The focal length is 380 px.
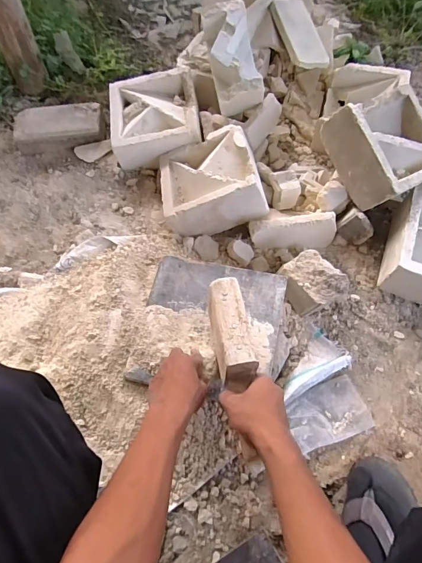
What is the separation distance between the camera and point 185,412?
0.487 meters

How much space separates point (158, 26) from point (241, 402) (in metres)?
1.236

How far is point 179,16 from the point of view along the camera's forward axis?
1265 mm

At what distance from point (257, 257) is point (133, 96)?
49.6 cm

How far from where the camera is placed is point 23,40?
942 millimetres

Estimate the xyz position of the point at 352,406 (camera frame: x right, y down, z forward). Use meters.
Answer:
(0.249, 0.220, 0.677)

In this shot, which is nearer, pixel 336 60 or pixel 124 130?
pixel 124 130

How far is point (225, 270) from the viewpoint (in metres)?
0.729

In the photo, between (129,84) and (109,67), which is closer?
(129,84)

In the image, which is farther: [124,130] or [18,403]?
[124,130]

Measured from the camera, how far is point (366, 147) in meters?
0.737

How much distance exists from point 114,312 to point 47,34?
2.812 ft

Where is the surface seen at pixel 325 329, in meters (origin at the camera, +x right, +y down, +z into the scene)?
(0.224, 0.094, 0.751)

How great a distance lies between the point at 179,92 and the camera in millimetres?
925

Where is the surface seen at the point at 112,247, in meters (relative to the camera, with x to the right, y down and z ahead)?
(-0.210, -0.072, 0.809)

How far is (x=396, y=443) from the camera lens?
2.132 feet

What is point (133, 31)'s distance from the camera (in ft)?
3.973

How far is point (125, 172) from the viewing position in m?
0.925

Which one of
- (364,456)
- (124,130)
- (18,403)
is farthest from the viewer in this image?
(124,130)

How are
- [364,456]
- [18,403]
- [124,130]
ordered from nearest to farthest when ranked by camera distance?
[18,403] < [364,456] < [124,130]

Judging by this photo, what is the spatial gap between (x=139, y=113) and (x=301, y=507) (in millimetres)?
853

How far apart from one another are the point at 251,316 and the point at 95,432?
1.077ft

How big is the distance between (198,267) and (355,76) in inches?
25.83
